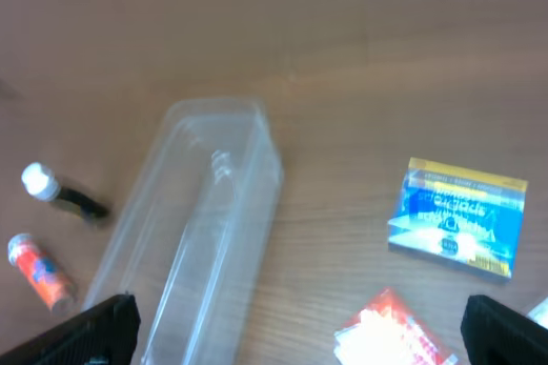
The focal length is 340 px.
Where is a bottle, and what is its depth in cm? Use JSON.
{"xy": [44, 188], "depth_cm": 43.2}
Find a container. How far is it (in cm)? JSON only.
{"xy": [183, 257], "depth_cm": 43.5}
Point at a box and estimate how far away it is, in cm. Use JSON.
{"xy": [457, 221], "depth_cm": 32.8}
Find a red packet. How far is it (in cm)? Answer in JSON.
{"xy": [386, 348], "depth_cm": 29.4}
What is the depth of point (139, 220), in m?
0.480
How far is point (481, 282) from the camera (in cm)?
32.2
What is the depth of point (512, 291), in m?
0.310
